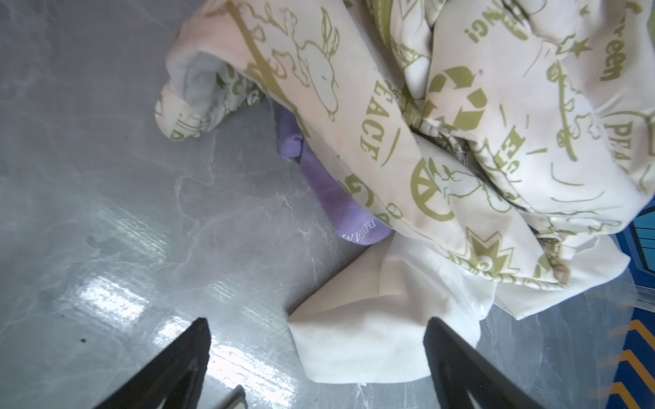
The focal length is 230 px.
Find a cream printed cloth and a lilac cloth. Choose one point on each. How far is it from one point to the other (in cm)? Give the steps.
Cream printed cloth: pixel (474, 112), depth ≈ 10.5 cm
Lilac cloth: pixel (355, 225), depth ≈ 15.7 cm
Difference across the image ≈ 7.1 cm
Depth difference = 15.7 − 10.5 = 5.2 cm
Distance = √(difference across the image² + depth difference²) = √(7.1² + 5.2²) = 8.8 cm
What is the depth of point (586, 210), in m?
0.127
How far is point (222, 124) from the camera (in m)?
0.166
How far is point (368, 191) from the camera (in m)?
0.097
